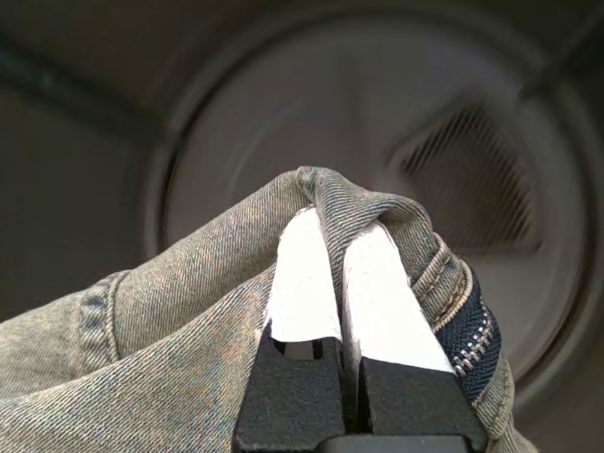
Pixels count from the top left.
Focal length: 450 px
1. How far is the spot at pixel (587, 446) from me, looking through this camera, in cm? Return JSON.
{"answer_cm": 55.0}
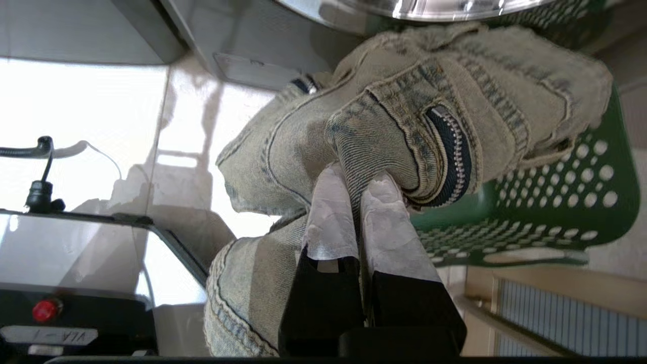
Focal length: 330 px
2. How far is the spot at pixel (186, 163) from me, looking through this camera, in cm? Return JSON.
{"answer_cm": 70.3}
